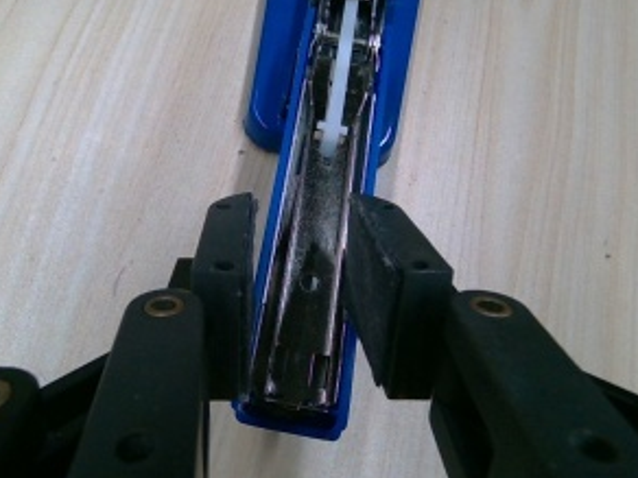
Seen from the camera, point <556, 273> lies further off than point <230, 324> by about 3.3 inches.
The distance from the camera to the stapler at <320, 247> comes out to 4.0 inches.
Point <534, 197> lies at roughly 6.7 inches from the camera.
The vector from the stapler at <320, 247> to point <230, 324> has a length of 1.2 inches.
The distance from point <534, 197> to point <304, 90> is 3.7 inches.
The distance between the lens and point <462, 372> is 2.8 inches.
